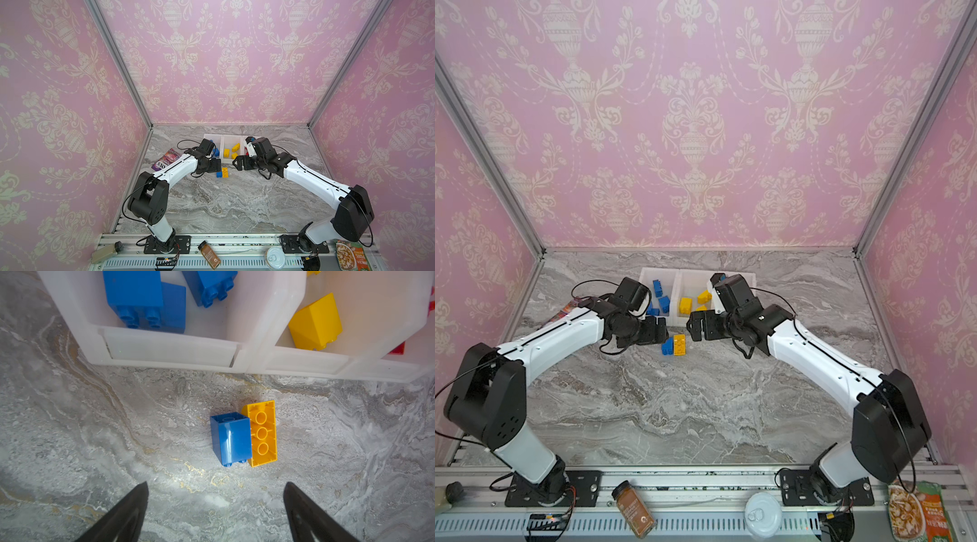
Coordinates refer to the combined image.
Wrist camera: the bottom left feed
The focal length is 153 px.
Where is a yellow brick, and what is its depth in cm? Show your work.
Pixel: (262, 434)
Edge pixels: (257, 402), (265, 464)
Span in pixels = √((265 - 257)² + (464 - 402)²) = 63 px
Actual span ≈ 6.4 cm
Depth = focal length × actual span / span in pixels = 153 × 6.4 / 63 = 15.5 cm
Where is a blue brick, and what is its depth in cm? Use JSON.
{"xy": [231, 439], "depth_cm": 14.2}
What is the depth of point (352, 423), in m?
0.229
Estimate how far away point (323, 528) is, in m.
0.061
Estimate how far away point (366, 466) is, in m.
0.251
